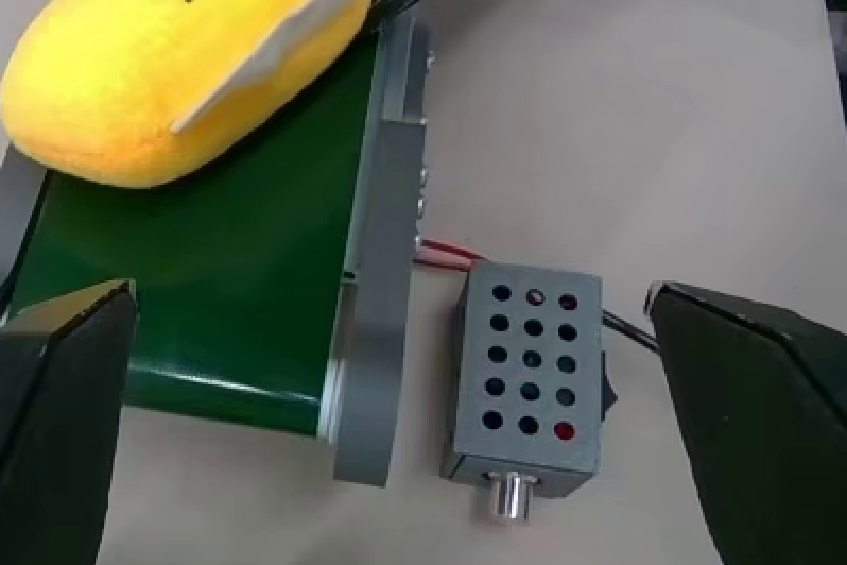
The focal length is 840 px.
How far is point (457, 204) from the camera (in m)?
0.294
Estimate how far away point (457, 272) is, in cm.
28.0
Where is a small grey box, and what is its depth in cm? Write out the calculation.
Pixel: (529, 360)
Opposite edges: (520, 472), (540, 269)
Span in pixels = sqrt((540 - 520)^2 + (472 - 269)^2) = 204 px
True span: about 6.0 cm
Depth = focal length * true span / span in pixels = 840 * 6.0 / 204 = 24.7 cm
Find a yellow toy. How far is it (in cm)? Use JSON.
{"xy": [215, 15], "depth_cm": 19.0}
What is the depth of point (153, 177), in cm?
19.9
